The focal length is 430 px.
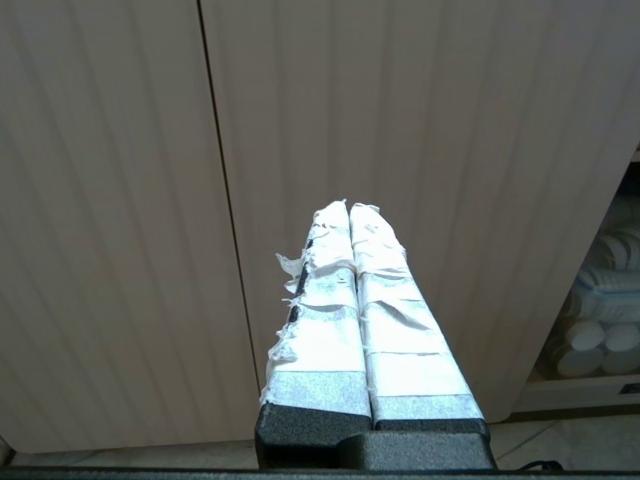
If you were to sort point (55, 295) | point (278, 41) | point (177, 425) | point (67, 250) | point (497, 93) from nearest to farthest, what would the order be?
point (278, 41) → point (497, 93) → point (67, 250) → point (55, 295) → point (177, 425)

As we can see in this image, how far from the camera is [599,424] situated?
0.81 metres

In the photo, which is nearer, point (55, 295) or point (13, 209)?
point (13, 209)

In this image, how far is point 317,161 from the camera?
0.42 metres

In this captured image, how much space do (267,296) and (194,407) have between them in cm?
26.5

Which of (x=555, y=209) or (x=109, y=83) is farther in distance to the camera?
(x=555, y=209)

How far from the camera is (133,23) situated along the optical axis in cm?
33.8

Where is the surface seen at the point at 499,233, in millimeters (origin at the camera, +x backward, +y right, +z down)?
(-500, 204, -7)

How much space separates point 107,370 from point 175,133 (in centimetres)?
38.1

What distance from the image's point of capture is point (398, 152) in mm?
426

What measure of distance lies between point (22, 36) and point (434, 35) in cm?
33.1

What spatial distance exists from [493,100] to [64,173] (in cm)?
40.8

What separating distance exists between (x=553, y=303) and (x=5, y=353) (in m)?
0.73

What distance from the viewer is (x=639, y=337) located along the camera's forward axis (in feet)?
2.44

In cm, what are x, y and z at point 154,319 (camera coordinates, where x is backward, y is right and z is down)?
(-53.8, -20.8, 10.0)

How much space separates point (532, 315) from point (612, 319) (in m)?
0.22

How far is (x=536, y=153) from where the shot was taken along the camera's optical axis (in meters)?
0.44

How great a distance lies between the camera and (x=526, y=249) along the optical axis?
51.8 cm

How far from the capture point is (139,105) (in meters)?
0.38

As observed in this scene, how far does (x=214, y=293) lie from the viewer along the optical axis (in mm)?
519

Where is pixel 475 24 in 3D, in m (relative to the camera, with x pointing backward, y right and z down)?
(-0.362, 0.127, -0.178)

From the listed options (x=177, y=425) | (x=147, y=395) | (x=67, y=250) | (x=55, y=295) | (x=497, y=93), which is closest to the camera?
(x=497, y=93)

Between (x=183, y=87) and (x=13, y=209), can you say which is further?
(x=13, y=209)
